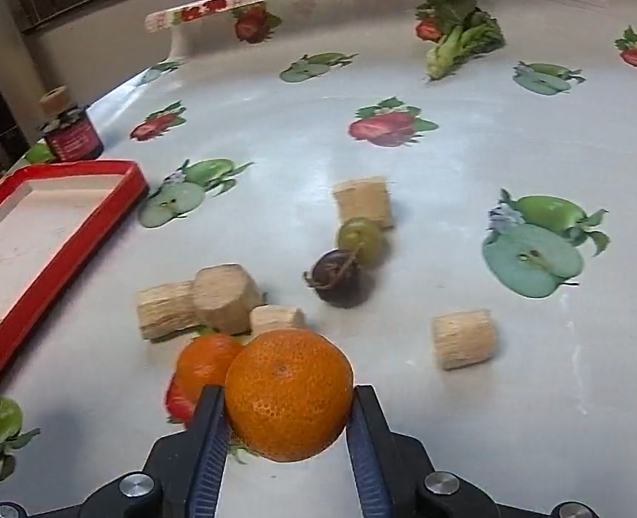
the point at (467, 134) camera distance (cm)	34.4
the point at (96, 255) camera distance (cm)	32.1
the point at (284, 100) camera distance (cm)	45.4
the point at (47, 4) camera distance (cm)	164.8
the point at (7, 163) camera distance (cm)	173.1
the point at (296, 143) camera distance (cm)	37.8
